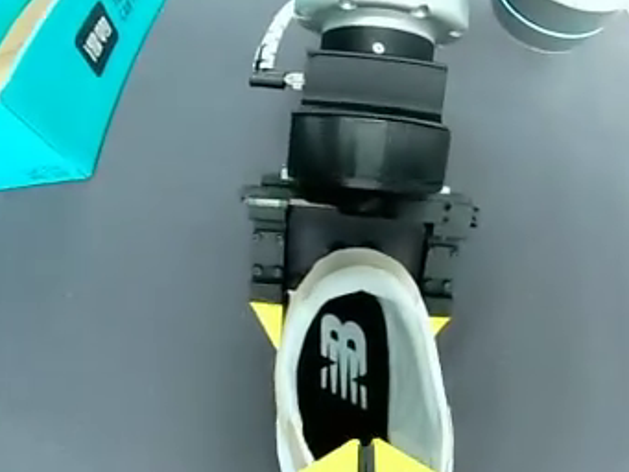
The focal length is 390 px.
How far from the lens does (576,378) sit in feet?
0.83

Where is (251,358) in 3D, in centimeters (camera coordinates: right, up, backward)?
(-4.6, -8.6, -26.7)

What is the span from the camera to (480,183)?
1.004ft

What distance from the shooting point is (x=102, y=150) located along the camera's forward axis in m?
0.32

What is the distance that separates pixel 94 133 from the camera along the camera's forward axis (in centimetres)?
31.0

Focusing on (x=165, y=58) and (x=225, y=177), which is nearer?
(x=225, y=177)

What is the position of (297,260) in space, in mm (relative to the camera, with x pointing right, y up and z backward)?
(-10, -15, -233)

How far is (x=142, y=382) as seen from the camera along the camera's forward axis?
10.32 inches

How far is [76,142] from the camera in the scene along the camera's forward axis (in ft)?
0.93

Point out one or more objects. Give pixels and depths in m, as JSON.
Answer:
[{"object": "insole", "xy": [347, 356], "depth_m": 0.228}]

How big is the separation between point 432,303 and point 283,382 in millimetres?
99

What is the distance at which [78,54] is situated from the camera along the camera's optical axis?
25.8 cm

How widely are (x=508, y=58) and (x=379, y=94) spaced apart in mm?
280

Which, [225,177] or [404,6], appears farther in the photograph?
[225,177]

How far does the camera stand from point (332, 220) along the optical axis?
223 mm

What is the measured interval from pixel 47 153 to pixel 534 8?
0.37m

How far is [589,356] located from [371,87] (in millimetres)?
280

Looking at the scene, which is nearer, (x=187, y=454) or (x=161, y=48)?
(x=187, y=454)
